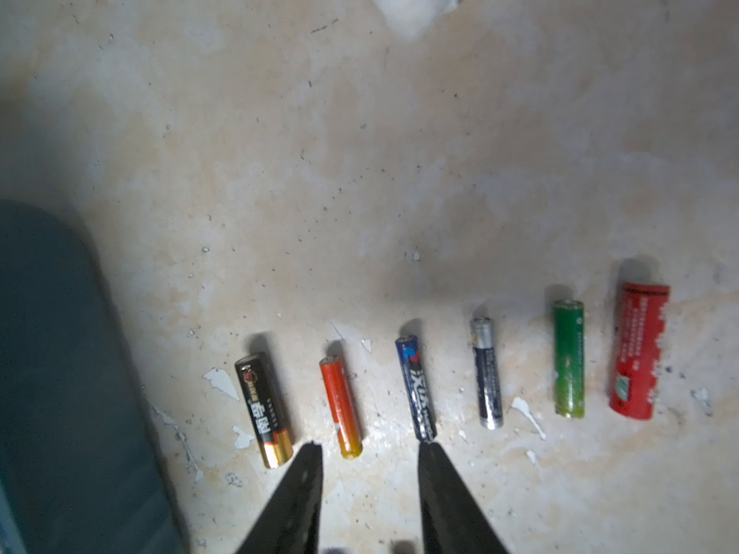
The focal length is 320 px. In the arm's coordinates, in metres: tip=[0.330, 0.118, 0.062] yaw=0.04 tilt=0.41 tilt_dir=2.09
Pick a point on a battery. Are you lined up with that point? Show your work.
Battery: pixel (332, 363)
Where the gripper would land: (389, 387)
Gap right in the picture ≈ -0.025 m
Gap up in the picture ≈ 0.012 m
Picture right, in the arm's axes = (cos(yaw), sin(yaw)) = (cos(0.04), sin(0.04)) = (0.999, 0.040)
Picture up, in the arm's axes = (-sin(yaw), cos(yaw)) = (-0.040, 0.999)
Move = gap right × picture right + gap up × picture up = -0.025 × (0.999, 0.040) + 0.012 × (-0.040, 0.999) = (-0.025, 0.011) m
Target = tip + move = (0.330, 0.118) + (-0.025, 0.011) = (0.305, 0.129) m
Length of the move = √((-0.025)² + 0.011²) = 0.027 m
Lined up (within 0.02 m)? 0.027 ≥ 0.02, so no
